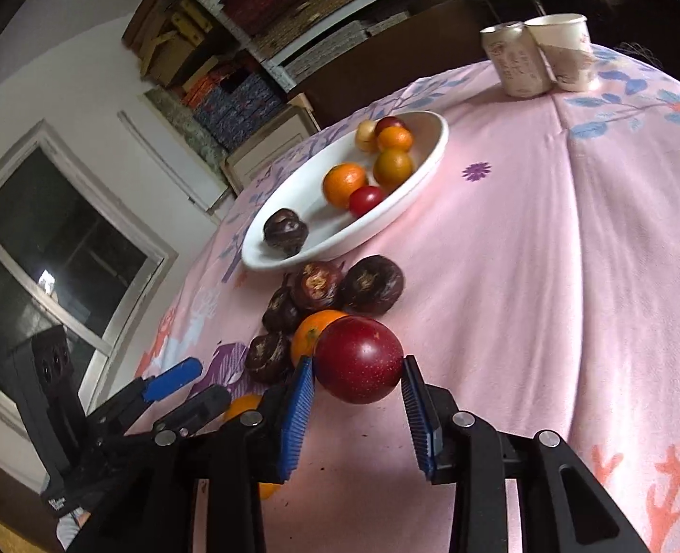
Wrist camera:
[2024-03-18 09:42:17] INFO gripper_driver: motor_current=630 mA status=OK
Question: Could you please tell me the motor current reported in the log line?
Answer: The reported motor current is 630 mA.

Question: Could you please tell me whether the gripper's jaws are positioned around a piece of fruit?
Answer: Yes, they are.

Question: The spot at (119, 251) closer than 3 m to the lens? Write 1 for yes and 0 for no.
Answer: 1

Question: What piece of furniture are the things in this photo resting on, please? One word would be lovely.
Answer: Table

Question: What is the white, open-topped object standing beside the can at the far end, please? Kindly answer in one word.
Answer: Cup

